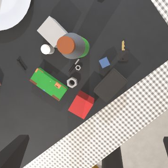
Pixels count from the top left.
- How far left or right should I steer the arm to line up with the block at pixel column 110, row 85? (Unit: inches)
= right 1.2
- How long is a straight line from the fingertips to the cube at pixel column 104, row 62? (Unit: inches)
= 11.0
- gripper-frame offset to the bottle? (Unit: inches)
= left 1.8; up 0.9; forward 6.7
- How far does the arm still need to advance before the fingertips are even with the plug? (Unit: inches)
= 11.4
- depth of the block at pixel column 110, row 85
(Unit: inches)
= 14.5
